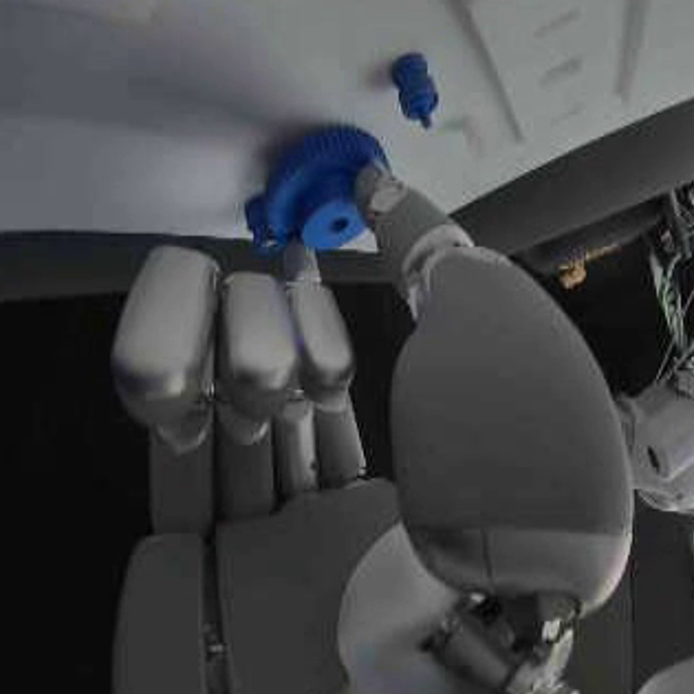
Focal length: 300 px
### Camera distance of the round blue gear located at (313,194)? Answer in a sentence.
The camera sees the round blue gear located at (313,194) at a depth of 115 millimeters.

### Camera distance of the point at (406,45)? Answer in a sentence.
The camera sees the point at (406,45) at a depth of 75 millimeters.

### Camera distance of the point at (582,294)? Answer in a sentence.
The camera sees the point at (582,294) at a depth of 2036 millimeters.

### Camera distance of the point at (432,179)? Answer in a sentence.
The camera sees the point at (432,179) at a depth of 170 millimeters.

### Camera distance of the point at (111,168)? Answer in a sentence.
The camera sees the point at (111,168) at a depth of 86 millimeters.

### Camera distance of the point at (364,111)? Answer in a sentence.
The camera sees the point at (364,111) at a depth of 103 millimeters.

